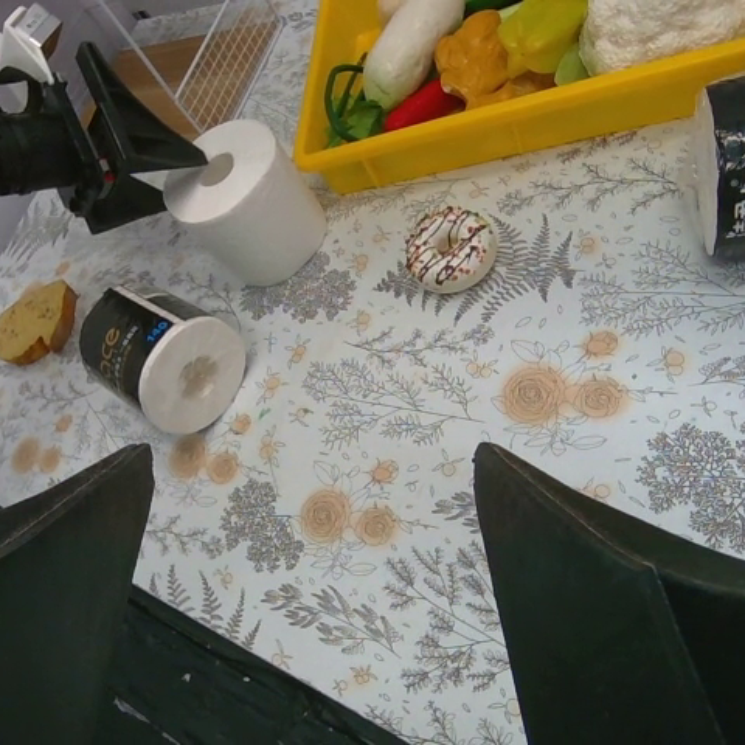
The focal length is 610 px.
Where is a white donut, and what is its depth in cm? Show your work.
Position in the image: (452, 247)
Edges: (419, 282), (481, 219)
Apparent size = √((481 - 419)² + (282 - 219)²) = 88 px
Physical size ≈ 6.5 cm
Depth = focal length × physical size / apparent size = 610 × 6.5 / 88 = 45.1 cm
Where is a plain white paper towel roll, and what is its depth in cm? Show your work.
Position in the image: (246, 205)
Edges: (210, 161), (308, 260)
Apparent size = √((308 - 210)² + (260 - 161)²) = 139 px
Physical size ≈ 11.9 cm
Depth = focal length × physical size / apparent size = 610 × 11.9 / 139 = 52.2 cm
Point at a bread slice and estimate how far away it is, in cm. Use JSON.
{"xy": [34, 325], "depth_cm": 67.4}
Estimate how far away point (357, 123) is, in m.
0.539
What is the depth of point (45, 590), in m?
0.091
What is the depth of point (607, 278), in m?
0.425
